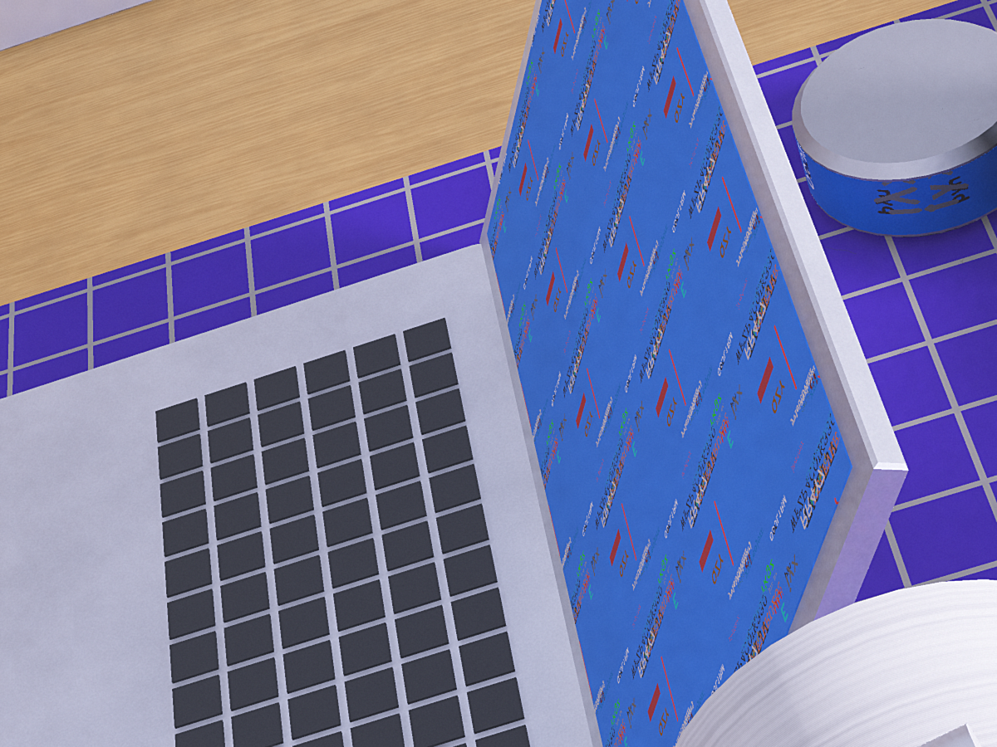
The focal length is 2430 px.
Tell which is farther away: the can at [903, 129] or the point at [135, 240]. The point at [135, 240]
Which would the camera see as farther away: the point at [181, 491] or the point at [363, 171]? The point at [363, 171]
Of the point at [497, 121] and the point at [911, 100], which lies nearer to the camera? The point at [911, 100]
